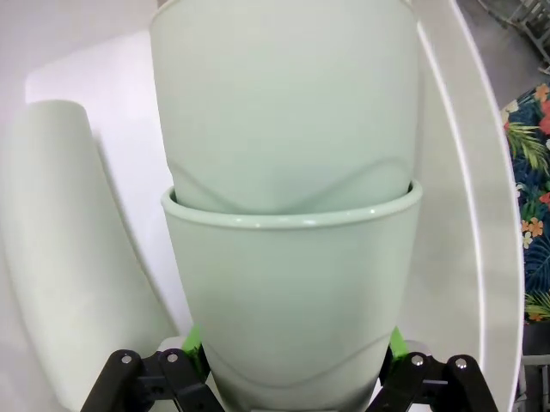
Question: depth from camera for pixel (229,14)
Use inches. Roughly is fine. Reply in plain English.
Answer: Relative to the camera, pixel (229,14) sits at a depth of 2 inches.

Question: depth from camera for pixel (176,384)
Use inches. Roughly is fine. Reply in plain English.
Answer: Relative to the camera, pixel (176,384) sits at a depth of 3 inches.

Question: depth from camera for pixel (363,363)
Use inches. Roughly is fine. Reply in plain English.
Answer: Relative to the camera, pixel (363,363) sits at a depth of 3 inches.

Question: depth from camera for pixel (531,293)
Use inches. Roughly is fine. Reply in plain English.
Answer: Relative to the camera, pixel (531,293) sits at a depth of 14 inches.

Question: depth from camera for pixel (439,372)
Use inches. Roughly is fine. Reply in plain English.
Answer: Relative to the camera, pixel (439,372) sits at a depth of 3 inches.

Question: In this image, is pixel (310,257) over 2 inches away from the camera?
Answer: Yes.

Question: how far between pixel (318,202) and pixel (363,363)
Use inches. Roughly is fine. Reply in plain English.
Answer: The direct distance between pixel (318,202) and pixel (363,363) works out to 2 inches.

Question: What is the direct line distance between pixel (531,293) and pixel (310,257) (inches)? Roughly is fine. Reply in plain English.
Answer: The vector from pixel (531,293) to pixel (310,257) has a length of 20 inches.

